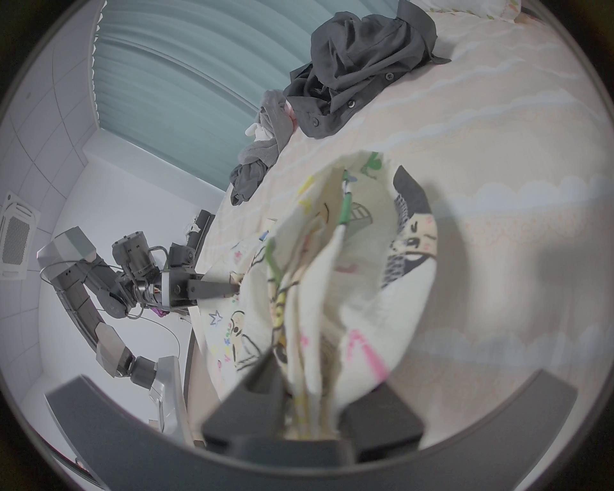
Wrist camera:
The depth of point (x=214, y=341) is 20.1 cm.
Taking depth into account, point (x=314, y=107) and point (x=214, y=341) are 37.7 cm apart.
The distance from the camera to point (x=448, y=168) is 8.2 cm.
Checking point (x=314, y=107) against point (x=210, y=165), the one with less depth is point (x=314, y=107).
